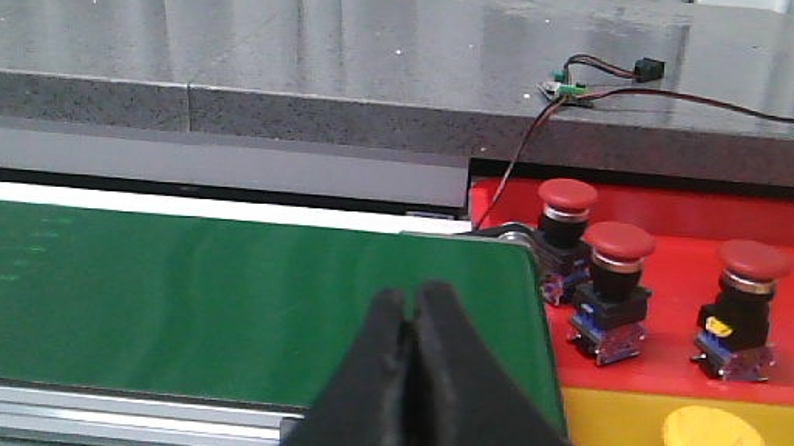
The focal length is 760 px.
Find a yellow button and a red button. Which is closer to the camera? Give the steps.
Yellow button: pixel (706, 440), depth ≈ 28.3 cm
Red button: pixel (620, 241), depth ≈ 42.2 cm
Depths: 28.3 < 42.2
Closer: yellow button
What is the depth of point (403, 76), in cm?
65.4
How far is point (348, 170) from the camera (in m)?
0.615
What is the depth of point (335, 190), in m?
0.624
